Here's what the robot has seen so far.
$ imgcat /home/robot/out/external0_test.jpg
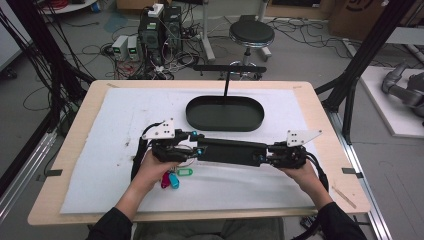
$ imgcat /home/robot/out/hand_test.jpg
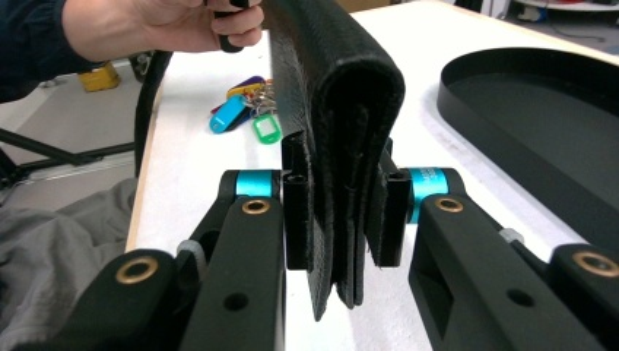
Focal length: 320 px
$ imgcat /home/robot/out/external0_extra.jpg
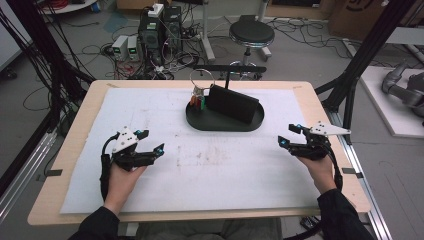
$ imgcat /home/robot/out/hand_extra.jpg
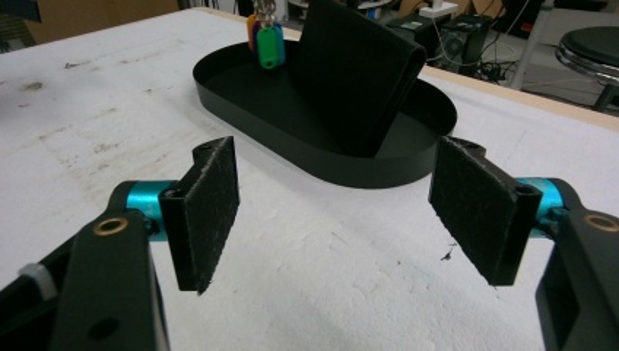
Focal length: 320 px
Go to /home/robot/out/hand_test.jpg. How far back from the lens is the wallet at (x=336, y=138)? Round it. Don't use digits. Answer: three inches
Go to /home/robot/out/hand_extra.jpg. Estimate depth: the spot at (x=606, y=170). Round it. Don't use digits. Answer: ten inches
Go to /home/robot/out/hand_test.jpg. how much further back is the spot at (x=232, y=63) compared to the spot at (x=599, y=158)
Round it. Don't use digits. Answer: nine inches
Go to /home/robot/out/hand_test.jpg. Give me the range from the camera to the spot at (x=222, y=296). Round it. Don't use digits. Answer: two inches
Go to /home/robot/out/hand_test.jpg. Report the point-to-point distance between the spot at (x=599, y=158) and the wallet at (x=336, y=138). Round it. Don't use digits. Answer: ten inches
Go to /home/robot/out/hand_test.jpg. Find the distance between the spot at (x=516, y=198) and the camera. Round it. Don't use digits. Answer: nine inches
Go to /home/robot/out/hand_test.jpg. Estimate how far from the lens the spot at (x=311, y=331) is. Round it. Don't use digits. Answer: six inches
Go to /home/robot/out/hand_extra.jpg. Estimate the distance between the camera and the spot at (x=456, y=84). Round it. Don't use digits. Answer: fifteen inches
